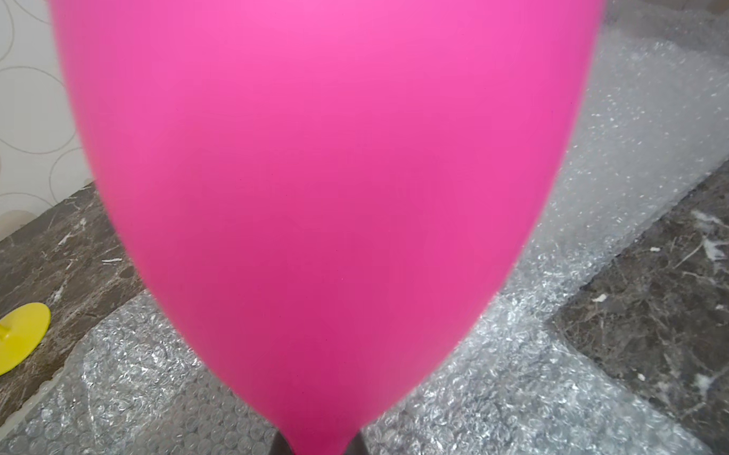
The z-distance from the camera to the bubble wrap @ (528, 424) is 20.9 centimetres.
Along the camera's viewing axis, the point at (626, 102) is 34.7 centimetres out.
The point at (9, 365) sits 27.5 centimetres from the camera.
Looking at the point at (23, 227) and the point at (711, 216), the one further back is the point at (23, 227).
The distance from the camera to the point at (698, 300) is 24.6 centimetres.
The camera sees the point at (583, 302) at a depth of 25.4 centimetres.
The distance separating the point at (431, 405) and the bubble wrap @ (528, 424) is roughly 5.1 centimetres.
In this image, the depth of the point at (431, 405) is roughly 21.9 centimetres.
